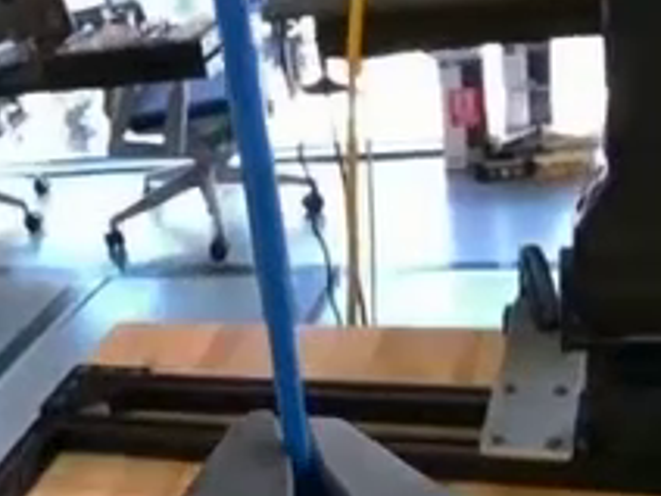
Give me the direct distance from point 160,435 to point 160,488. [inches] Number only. 1.6
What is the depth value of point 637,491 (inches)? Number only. 19.6
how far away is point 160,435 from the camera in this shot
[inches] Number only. 22.5
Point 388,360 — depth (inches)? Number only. 24.6
